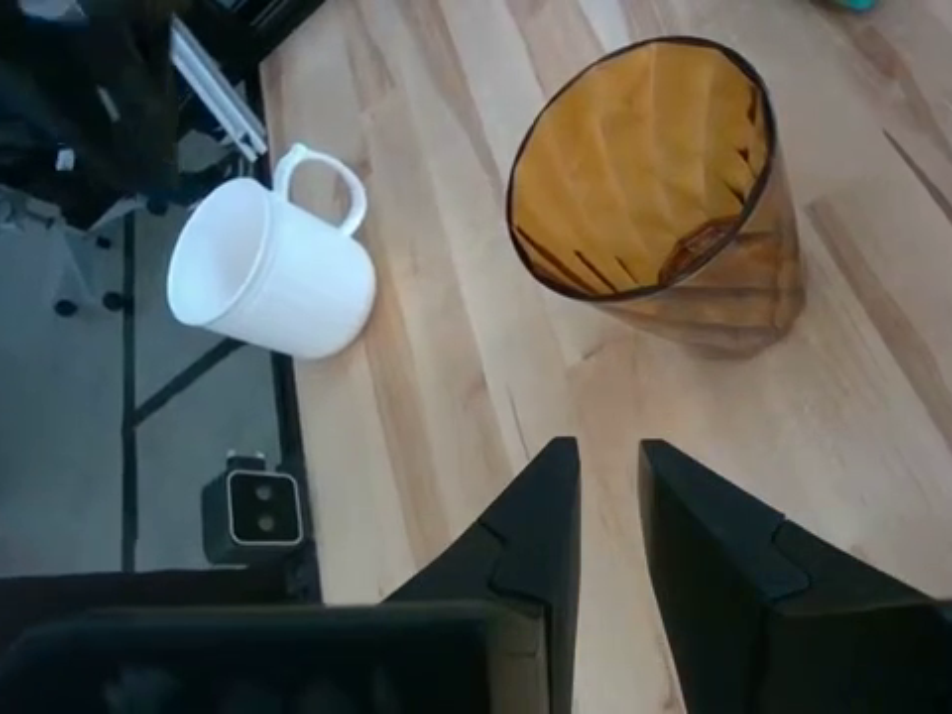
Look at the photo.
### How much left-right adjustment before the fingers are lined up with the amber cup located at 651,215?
Right 0.027 m

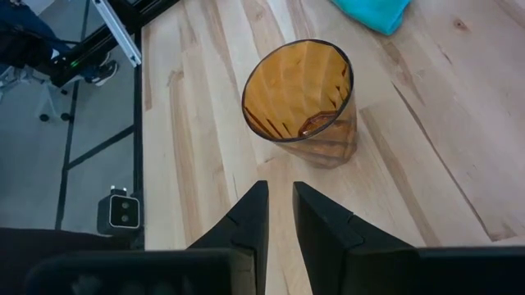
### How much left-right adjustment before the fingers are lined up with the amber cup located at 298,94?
Right 0.026 m

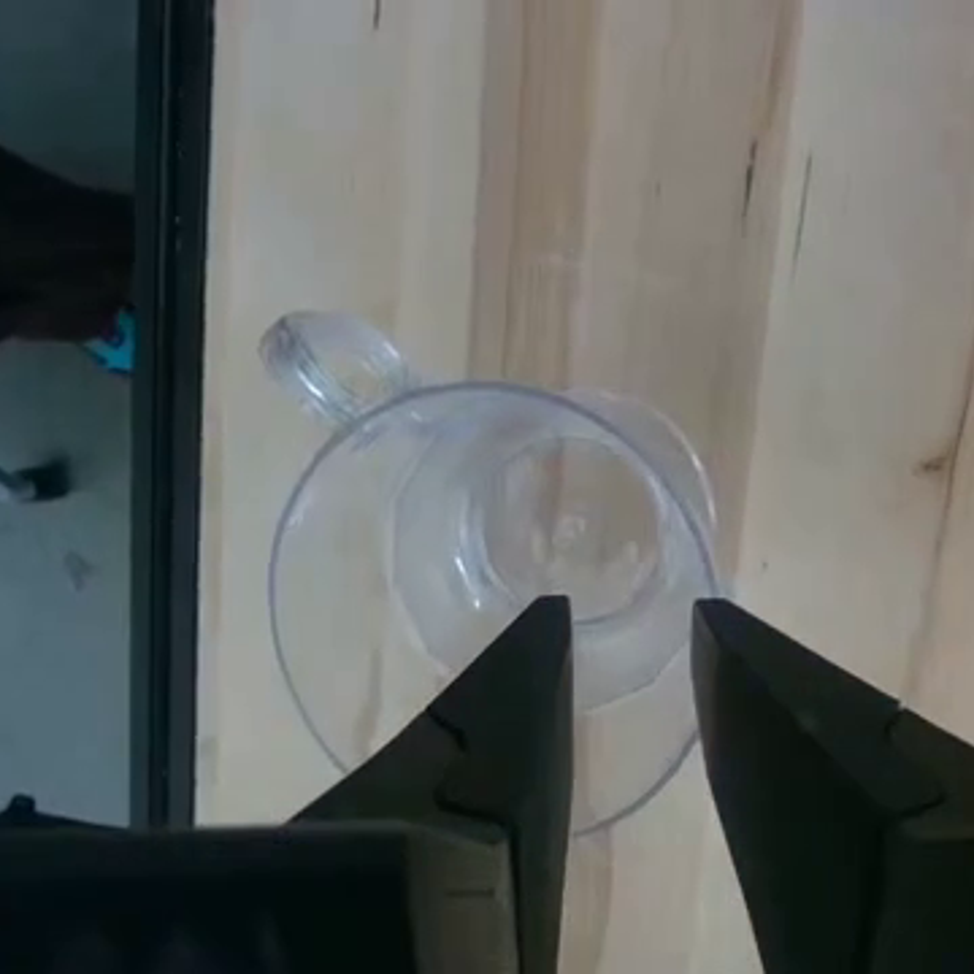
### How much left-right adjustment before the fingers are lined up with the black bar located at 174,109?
Left 0.111 m

